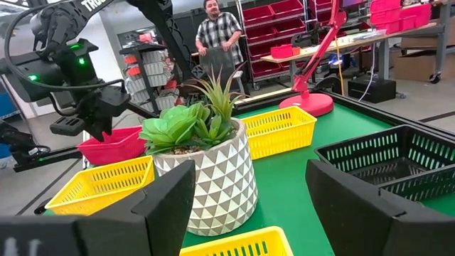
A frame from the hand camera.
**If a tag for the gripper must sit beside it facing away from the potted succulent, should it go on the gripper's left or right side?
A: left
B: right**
B

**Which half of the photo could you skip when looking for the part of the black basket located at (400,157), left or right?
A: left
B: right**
A

